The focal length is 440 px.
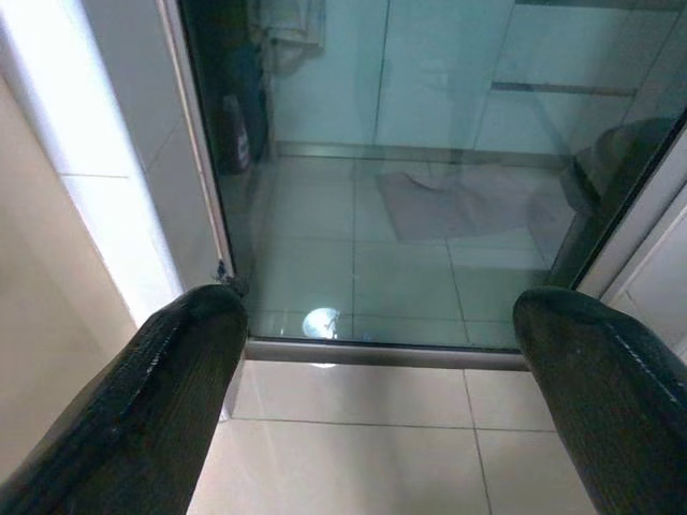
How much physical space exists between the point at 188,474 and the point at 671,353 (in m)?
0.079

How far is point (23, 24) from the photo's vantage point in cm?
32.7

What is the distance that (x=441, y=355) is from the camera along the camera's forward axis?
94.6 cm

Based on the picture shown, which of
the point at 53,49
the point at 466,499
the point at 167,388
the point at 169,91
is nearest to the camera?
the point at 167,388

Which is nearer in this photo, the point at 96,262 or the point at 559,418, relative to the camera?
the point at 559,418

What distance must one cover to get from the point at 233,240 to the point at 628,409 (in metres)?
0.802

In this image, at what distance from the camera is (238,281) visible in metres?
0.871

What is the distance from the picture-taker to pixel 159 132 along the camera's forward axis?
0.475 metres

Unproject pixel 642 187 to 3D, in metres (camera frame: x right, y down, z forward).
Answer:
(0.441, -0.104, 0.650)

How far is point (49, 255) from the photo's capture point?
45.8cm

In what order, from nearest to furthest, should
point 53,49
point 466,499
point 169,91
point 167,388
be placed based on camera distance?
1. point 167,388
2. point 53,49
3. point 169,91
4. point 466,499

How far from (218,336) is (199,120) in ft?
1.713

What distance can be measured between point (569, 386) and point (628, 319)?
16 millimetres

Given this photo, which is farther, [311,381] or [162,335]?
[311,381]

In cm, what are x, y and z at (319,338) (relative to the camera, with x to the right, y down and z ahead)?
(-6.1, 18.0, 96.0)

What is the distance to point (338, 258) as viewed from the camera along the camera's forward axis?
0.872m

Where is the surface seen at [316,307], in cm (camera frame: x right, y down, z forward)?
(-6.7, 10.9, 94.2)

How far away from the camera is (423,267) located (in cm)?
88.3

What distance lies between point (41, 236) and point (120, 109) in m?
0.161

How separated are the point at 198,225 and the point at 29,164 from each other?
0.239 meters

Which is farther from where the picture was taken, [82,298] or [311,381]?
[311,381]

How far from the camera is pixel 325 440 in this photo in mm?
818

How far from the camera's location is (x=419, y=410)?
860 millimetres
